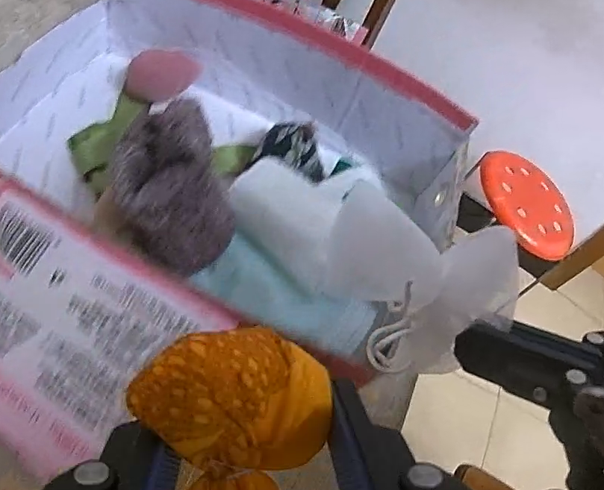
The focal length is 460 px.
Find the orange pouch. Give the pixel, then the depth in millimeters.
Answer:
(231, 395), 88 millimeters

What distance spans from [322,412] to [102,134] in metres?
0.234

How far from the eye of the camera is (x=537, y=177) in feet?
3.235

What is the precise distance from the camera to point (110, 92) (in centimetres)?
30.2

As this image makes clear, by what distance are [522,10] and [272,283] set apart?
3.303 feet

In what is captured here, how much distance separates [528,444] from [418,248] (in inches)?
49.93

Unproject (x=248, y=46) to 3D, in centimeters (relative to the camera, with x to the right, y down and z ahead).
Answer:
(-3.3, -13.4, 28.6)

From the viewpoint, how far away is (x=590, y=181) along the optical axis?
112.4 cm

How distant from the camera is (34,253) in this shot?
6.94 inches

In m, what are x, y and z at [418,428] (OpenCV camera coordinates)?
(0.296, 0.446, 1.040)

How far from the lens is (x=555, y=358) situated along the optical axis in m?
0.128

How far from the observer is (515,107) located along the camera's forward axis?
1067 millimetres

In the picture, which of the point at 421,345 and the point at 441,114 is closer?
the point at 421,345

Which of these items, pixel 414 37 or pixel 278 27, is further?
pixel 414 37

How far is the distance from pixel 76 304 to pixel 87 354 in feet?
0.084

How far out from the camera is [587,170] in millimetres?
1106

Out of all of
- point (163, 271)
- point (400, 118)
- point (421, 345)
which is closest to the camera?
point (421, 345)

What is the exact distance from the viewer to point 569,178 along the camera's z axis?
114.9 centimetres
